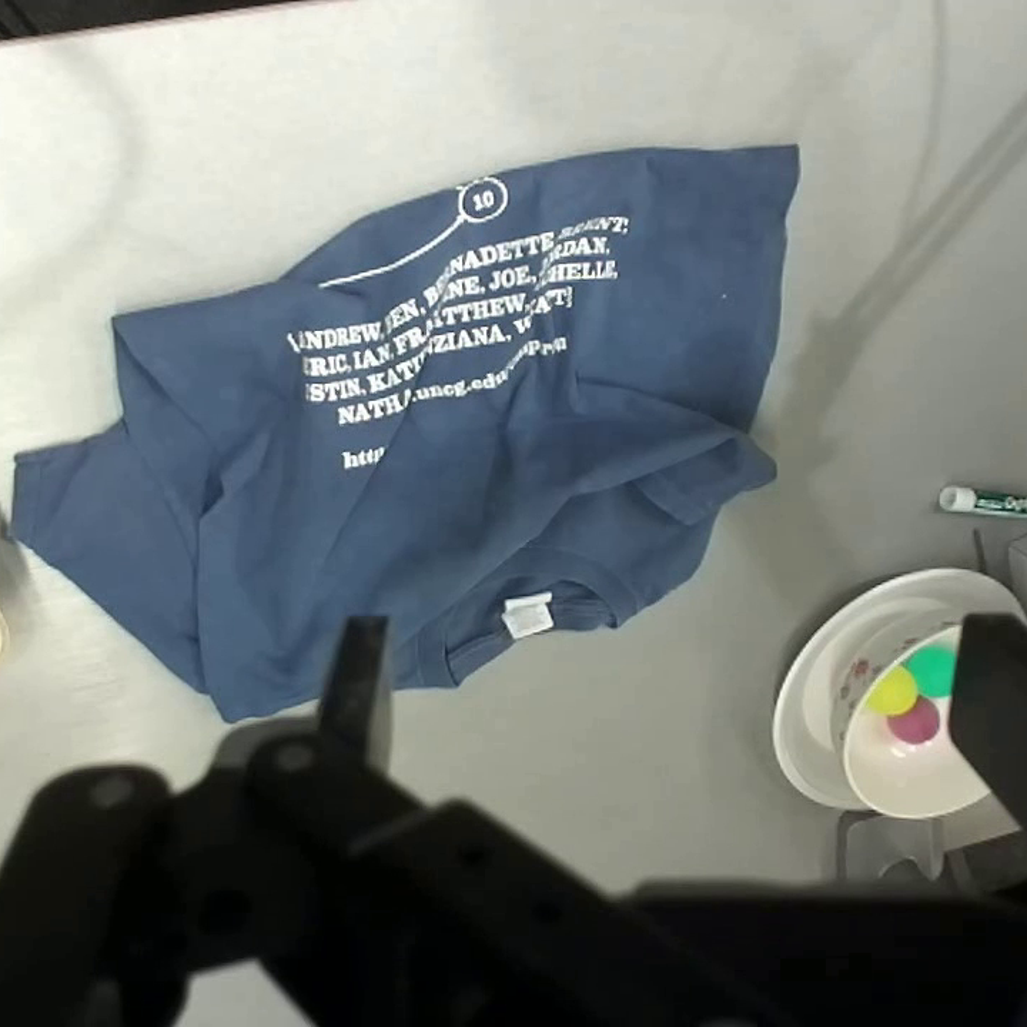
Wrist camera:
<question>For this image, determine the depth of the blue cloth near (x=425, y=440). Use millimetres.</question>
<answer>about 662 mm</answer>
